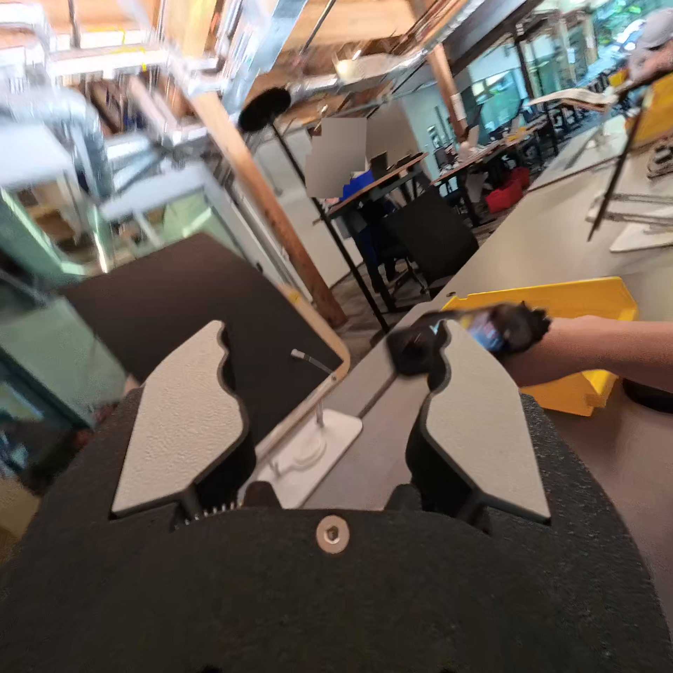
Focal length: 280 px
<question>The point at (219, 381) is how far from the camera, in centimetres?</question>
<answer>8.7 cm</answer>
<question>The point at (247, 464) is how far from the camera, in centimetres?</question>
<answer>7.3 cm</answer>
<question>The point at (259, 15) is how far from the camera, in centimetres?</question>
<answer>222.8 cm</answer>
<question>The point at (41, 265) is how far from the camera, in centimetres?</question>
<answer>437.6 cm</answer>
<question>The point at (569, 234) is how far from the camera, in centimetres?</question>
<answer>93.8 cm</answer>
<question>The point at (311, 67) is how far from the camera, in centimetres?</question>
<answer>427.2 cm</answer>
